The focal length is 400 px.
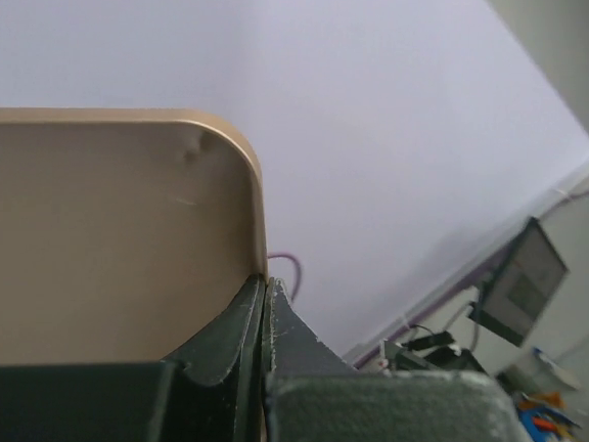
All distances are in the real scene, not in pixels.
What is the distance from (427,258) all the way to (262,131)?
0.43 meters

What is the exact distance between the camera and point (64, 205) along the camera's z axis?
13.7 cm

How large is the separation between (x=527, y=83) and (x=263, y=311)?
79.1 centimetres

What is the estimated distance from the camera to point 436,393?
0.105 feet

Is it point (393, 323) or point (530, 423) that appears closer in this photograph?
point (393, 323)

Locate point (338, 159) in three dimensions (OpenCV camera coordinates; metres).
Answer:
(0.084, -0.118, 0.762)

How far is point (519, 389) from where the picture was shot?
296.6 cm

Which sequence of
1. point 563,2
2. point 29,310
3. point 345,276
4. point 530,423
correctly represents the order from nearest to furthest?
1. point 29,310
2. point 345,276
3. point 563,2
4. point 530,423

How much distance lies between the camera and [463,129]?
742 mm

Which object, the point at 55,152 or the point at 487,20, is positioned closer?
the point at 55,152

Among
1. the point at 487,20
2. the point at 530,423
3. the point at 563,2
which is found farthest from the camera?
the point at 530,423

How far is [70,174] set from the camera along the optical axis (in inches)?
5.19

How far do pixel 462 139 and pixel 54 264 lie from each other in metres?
0.75

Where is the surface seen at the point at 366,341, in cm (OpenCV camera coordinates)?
(16.4, 27.3, 91.4)

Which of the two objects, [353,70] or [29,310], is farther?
[353,70]

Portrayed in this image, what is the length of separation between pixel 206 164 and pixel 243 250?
0.03 meters

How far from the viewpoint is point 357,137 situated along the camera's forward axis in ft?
2.45

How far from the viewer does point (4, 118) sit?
0.406ft

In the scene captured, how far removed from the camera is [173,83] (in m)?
0.72

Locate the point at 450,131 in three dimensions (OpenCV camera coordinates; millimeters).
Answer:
(291, -167, 743)

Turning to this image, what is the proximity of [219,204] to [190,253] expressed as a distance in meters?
0.02

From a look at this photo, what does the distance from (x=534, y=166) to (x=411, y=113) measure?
0.875ft

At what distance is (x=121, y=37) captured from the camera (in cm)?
69.4
